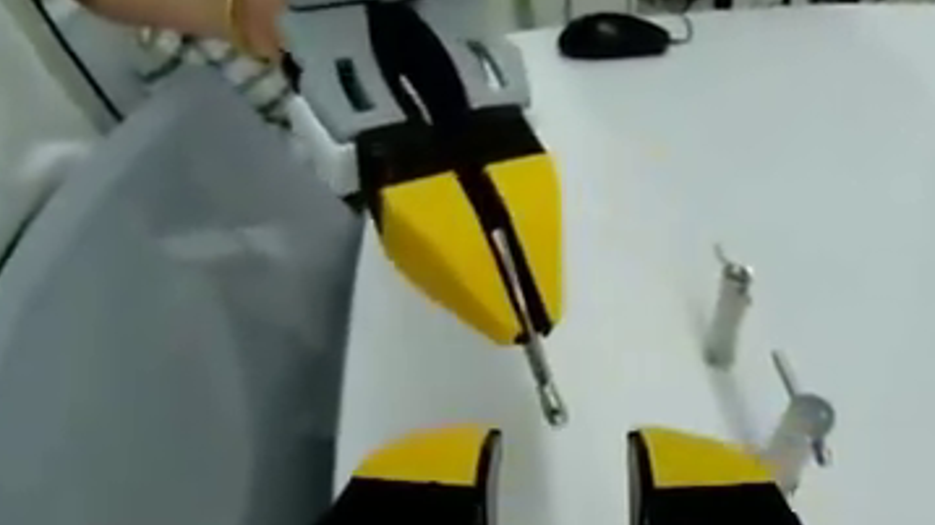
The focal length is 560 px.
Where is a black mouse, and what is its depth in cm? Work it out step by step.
Pixel: (604, 35)
Edges: (560, 36), (669, 36)
Apparent size = 669 − 560 = 109 px
Actual size ≈ 10.8 cm
Distance = focal length × actual size / apparent size = 560 × 10.8 / 109 = 55.5 cm
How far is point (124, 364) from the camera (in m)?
0.19
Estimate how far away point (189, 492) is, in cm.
19.4
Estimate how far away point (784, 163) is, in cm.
38.1
